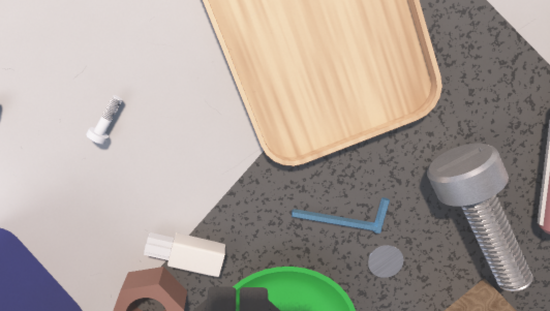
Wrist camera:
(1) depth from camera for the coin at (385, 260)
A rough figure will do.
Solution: ~294 millimetres
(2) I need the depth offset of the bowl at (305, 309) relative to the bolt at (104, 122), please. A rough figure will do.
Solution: ~47 millimetres
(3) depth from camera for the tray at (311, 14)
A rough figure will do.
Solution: ~248 millimetres
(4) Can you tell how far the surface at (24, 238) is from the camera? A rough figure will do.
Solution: ~272 millimetres
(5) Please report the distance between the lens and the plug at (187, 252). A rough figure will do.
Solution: ~267 millimetres
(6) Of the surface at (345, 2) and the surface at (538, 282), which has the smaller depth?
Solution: The surface at (345, 2)
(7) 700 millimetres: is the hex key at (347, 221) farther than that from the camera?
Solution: No
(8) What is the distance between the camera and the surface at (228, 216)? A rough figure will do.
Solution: ~279 millimetres
